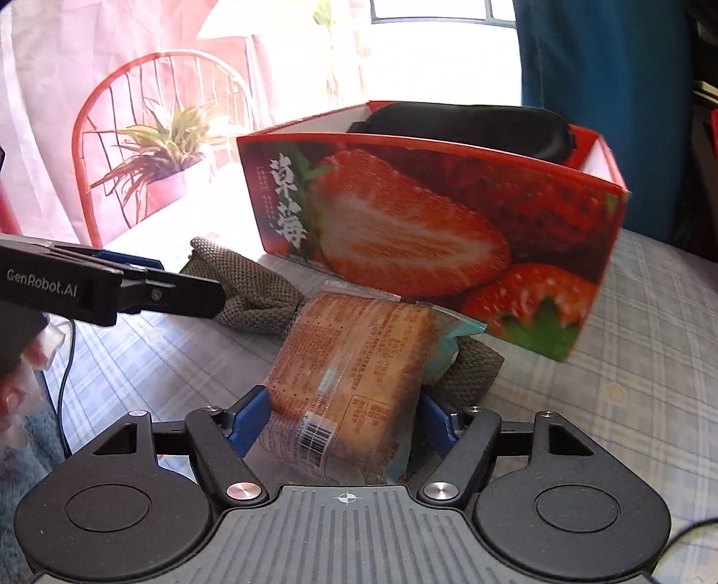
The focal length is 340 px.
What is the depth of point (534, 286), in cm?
17.9
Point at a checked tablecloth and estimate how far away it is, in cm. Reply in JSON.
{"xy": [606, 387], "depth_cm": 17.3}
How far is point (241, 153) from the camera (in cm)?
27.2
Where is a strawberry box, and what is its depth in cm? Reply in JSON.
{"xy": [431, 225], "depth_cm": 20.1}
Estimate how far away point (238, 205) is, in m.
0.474
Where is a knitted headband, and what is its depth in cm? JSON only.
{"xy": [251, 292], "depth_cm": 25.3}
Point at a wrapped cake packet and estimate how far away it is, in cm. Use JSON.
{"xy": [354, 373], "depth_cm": 12.0}
